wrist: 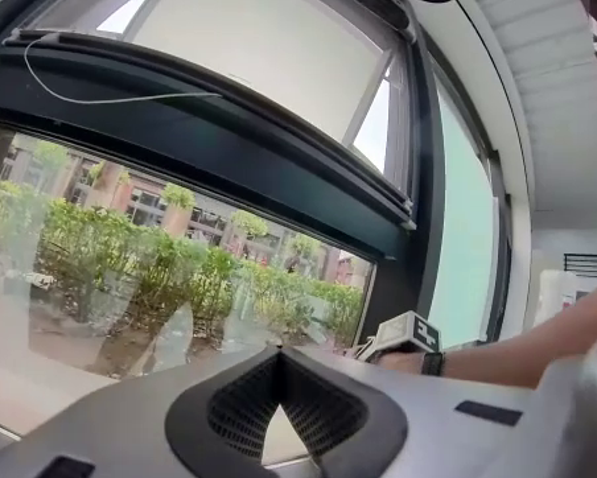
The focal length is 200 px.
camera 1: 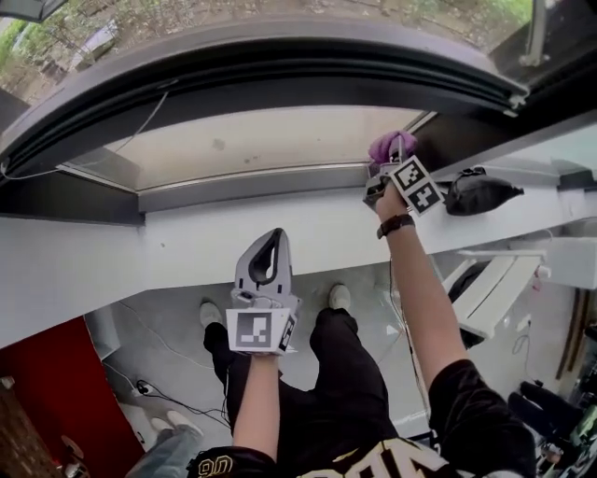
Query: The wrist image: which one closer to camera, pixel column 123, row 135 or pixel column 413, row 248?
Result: pixel column 123, row 135
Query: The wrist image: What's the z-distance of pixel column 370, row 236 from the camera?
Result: Close to 0.34m.
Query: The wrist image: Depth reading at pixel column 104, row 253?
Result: Looks like 0.22m.
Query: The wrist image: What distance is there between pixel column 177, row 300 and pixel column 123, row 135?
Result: Somewhere around 0.24m.
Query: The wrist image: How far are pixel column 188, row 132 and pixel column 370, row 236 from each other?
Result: 0.31m or so.
